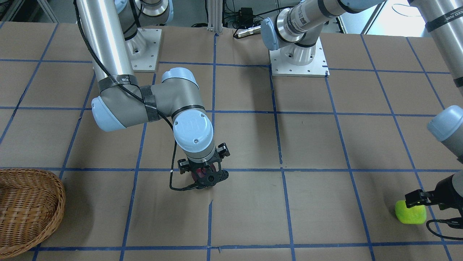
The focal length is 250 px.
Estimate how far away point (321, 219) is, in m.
0.792
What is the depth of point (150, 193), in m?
0.803
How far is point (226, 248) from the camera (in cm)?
73.3
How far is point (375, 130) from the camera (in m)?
0.956
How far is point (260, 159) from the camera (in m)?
0.879
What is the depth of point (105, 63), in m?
0.509
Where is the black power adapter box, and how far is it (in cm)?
(244, 17), 223.9 cm
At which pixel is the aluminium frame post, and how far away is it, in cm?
(215, 20), 114.5 cm
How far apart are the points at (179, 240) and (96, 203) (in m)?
0.285
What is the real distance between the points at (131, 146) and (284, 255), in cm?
60.8
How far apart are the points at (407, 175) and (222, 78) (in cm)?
77.1
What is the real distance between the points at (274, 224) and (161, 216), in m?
0.347
